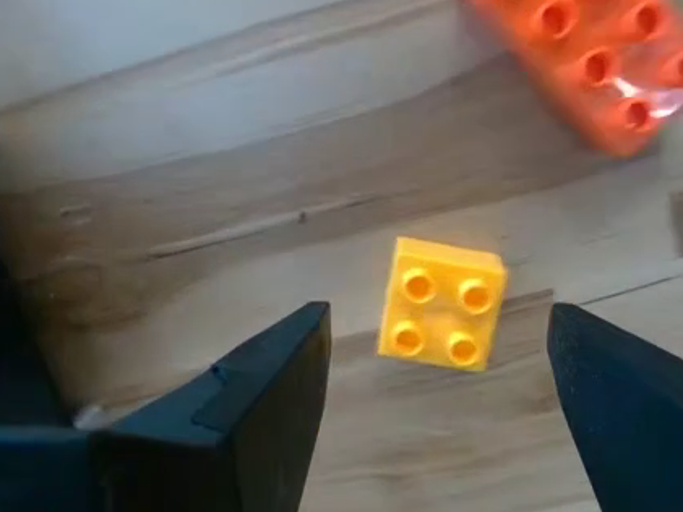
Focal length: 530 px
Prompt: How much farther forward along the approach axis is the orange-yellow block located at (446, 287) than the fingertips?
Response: Close to 3 cm.

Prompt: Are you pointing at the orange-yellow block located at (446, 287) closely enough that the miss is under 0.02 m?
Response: yes

